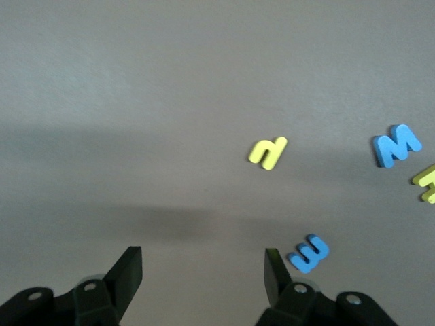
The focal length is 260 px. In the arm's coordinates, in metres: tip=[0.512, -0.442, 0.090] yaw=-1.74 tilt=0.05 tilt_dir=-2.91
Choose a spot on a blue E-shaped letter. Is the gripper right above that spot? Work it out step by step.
Blue E-shaped letter: at (308, 253)
Spot straight below the gripper: (207, 216)
Offset right in the image ≈ 0.098 m
Offset up in the image ≈ -0.039 m
Image right, in the arm's axes = (cos(yaw), sin(yaw)) = (cos(-1.74), sin(-1.74)) = (-0.168, -0.986)
Image up, in the arm's axes = (-sin(yaw), cos(yaw)) = (0.986, -0.168)
Move = offset right × image right + offset up × image up = 0.098 × (-0.168, -0.986) + (-0.039) × (0.986, -0.168) = (-0.055, -0.090) m
Target = tip + move = (0.512, -0.442) + (-0.055, -0.090) = (0.457, -0.532) m
Distance to move = √((-0.055)² + (-0.090)²) = 0.105 m
Lined up (within 0.02 m)? 0.105 ≥ 0.02, so no
